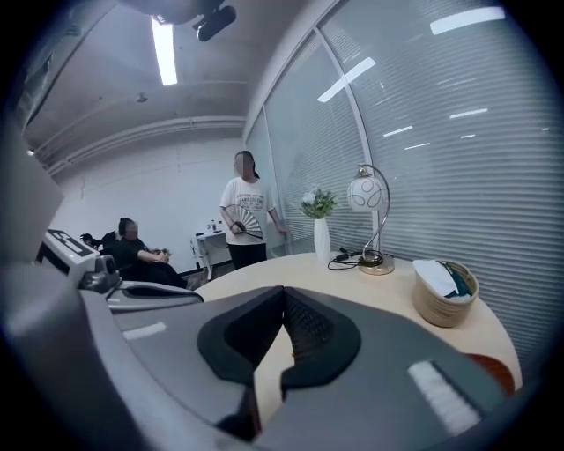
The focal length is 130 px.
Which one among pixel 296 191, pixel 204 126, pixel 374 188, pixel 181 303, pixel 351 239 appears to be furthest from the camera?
pixel 204 126

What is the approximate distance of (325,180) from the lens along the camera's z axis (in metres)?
0.873

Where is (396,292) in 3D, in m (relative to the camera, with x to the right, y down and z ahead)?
(0.332, 0.212, 0.305)

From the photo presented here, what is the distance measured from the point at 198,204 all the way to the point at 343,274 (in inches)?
99.77

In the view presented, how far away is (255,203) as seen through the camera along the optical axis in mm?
1183

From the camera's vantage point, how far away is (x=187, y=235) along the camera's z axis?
208.8 centimetres

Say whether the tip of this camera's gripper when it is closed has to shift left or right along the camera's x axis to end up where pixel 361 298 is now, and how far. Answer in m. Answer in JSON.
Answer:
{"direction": "right", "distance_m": 0.232}

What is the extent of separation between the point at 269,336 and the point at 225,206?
4.001 feet

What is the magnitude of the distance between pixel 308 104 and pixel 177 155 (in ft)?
8.332

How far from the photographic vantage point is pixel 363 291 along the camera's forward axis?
358 millimetres

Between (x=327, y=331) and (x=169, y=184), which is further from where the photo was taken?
(x=169, y=184)

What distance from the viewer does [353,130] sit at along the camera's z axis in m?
0.592

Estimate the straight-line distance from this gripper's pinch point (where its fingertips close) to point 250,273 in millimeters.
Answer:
568

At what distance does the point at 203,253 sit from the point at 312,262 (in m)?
2.187

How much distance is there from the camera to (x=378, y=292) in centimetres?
33.0

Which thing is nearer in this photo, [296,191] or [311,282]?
[311,282]

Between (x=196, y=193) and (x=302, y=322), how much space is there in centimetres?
272.2

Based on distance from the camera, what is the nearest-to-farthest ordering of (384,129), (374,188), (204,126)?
(374,188) → (384,129) → (204,126)

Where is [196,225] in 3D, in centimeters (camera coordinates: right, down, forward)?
(-160.1, 6.2, 216.3)

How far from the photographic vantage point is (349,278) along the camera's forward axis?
0.443m

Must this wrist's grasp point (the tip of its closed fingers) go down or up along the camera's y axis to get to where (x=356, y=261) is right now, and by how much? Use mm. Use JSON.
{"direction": "down", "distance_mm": 121}

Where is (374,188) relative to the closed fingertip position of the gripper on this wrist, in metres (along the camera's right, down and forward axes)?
(0.284, -0.155, 0.261)

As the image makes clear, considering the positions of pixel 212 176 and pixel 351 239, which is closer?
pixel 351 239

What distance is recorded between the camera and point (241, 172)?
1.110 m

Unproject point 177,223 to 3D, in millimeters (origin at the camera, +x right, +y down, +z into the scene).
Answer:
(-1928, 30, 2012)

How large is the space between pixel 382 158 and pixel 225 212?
121.0 cm

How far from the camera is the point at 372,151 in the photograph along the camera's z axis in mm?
540
